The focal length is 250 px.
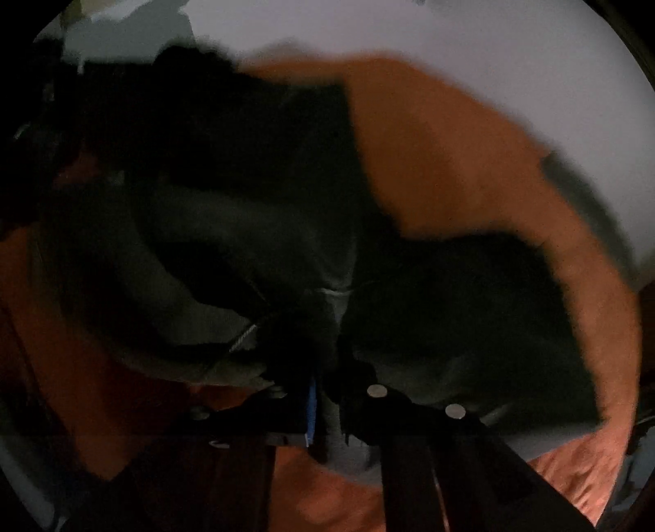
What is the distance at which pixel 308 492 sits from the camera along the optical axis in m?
0.125
